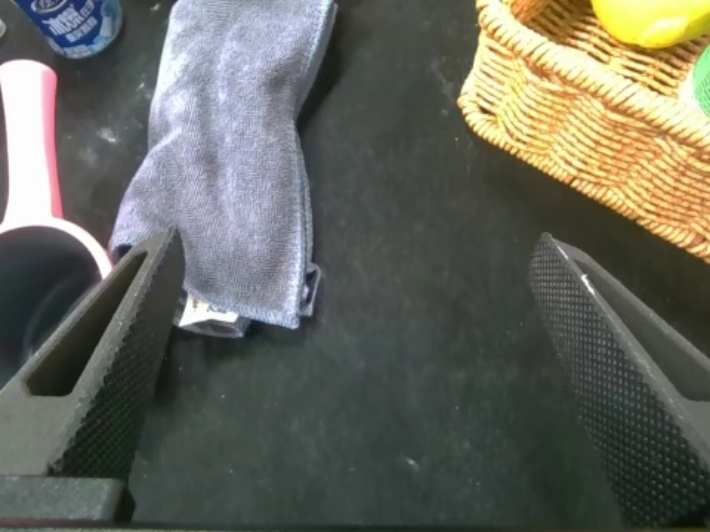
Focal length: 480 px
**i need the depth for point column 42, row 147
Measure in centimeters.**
Estimated at 20.1 centimeters.

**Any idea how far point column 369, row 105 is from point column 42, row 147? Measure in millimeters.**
Looks like 157 millimeters.

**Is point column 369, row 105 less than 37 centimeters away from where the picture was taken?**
yes

